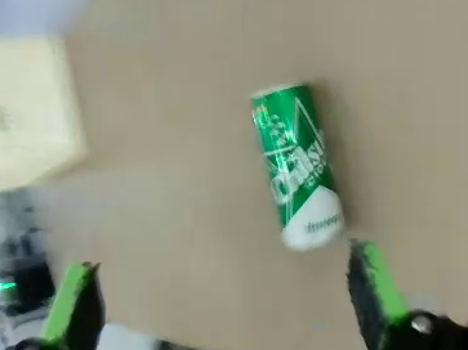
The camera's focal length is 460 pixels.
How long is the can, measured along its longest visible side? 137 millimetres.
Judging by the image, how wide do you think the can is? 51 millimetres.
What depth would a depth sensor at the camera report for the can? 381 millimetres.
